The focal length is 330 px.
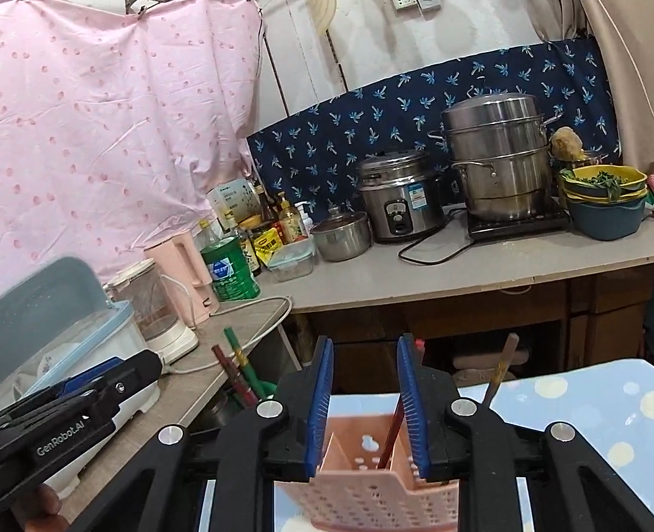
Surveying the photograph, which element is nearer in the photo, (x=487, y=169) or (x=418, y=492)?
(x=418, y=492)

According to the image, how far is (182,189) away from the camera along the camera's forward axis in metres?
1.038

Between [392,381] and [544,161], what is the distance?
766mm

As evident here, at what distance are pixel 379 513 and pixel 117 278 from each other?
69.2 centimetres

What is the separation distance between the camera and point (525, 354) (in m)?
1.000

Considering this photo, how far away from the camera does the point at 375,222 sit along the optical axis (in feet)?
3.271

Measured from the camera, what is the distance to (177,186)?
1.006 meters

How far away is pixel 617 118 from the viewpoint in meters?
0.655

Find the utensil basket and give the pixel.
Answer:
[379,498]

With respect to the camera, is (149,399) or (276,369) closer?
(149,399)

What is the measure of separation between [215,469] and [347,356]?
0.929 meters

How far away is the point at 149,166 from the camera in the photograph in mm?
885

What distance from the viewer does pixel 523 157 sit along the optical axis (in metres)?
0.666

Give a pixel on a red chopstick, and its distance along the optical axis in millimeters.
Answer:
(390,437), 249 millimeters

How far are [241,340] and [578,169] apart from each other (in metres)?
0.931

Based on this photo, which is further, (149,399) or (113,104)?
(113,104)

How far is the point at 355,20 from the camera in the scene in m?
1.049

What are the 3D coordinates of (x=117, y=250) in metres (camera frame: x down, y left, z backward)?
(-0.041, 0.579, -0.774)

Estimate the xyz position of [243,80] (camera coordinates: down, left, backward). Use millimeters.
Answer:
(-765, 369, -1189)
